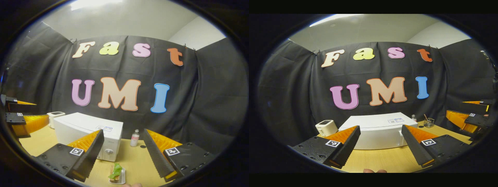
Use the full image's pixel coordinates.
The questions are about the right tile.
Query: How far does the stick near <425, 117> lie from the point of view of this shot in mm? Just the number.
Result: 618
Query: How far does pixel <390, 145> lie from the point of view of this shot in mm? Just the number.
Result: 357
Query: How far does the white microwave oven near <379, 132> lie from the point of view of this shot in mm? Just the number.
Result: 361
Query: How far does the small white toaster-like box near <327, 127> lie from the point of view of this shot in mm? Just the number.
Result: 536
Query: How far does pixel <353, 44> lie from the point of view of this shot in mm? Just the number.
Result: 731
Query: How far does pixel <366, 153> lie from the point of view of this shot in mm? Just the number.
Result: 343
